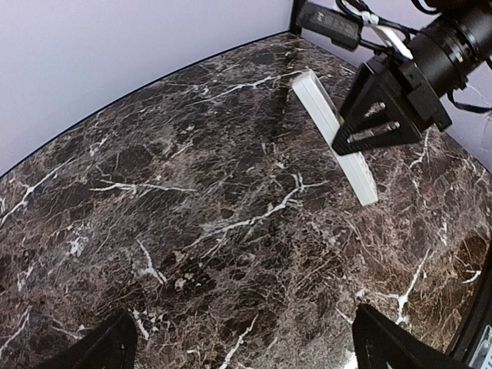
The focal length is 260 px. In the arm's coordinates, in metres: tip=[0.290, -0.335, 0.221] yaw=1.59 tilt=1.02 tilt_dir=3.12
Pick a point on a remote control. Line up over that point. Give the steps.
Remote control: at (333, 131)
Going straight down, the gripper lands at: (234, 338)
Offset right in the picture: about 0.083 m
Offset up in the picture: about 0.156 m
Picture right, in the arm's axes = (cos(yaw), sin(yaw)) = (cos(1.59), sin(1.59)) = (-0.019, 1.000)
Picture up, in the arm's axes = (-sin(yaw), cos(yaw)) = (-1.000, -0.019)
Move = offset right * picture right + offset up * picture up = 0.083 * (-0.019, 1.000) + 0.156 * (-1.000, -0.019) = (-0.158, 0.080) m
Goal = tip + move = (0.290, -0.335) + (-0.158, 0.080) = (0.132, -0.255) m
Distance to move = sqrt((-0.158)^2 + 0.080^2) = 0.177 m
Lined up already (within 0.02 m)? 0.177 >= 0.02, so no
